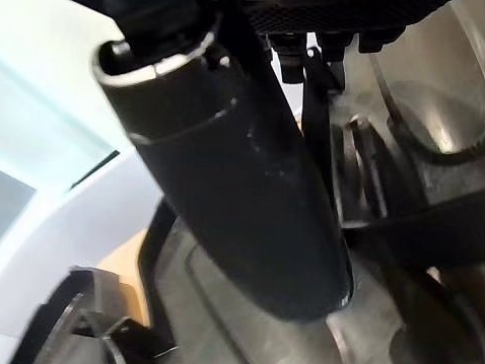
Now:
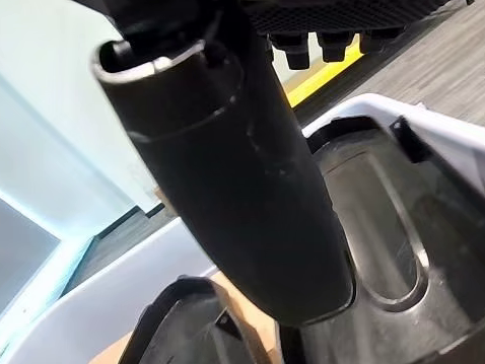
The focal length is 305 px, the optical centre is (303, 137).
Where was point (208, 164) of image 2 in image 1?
on the gripper
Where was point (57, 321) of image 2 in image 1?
[53, 225]
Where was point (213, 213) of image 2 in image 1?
on the gripper
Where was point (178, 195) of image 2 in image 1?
on the gripper
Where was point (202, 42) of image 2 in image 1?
on the gripper
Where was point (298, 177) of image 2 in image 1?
on the gripper
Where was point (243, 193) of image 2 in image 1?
on the gripper
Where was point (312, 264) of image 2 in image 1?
on the gripper
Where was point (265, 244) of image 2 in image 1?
on the gripper
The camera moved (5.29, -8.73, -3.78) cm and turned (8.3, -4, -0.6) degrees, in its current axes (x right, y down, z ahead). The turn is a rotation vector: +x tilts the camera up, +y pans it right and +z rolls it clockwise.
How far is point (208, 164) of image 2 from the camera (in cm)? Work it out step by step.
Match in image 1: it moves with the camera, so can't triangulate
Estimated depth ≈ 6.0 cm
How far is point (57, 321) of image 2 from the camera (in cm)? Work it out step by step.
Match in image 1: (53, 225)
Lens distortion: small
With the camera's turn undone = (53, 225) rotated by (-8.3, 4, 0.6) degrees = (74, 266)
Parallax in y = 266 − 321 = -55 px
Pixels from centre = 266 − 137 = 129 px
Depth = (focal length × move down − pixels from centre × move ahead) / parallax = (305 × (-8.73) − 129 × (-3.78)) / (-55) = (-2662.65 − (-487.62)) / (-55) = -2175.03 / (-55) = 39.5 cm
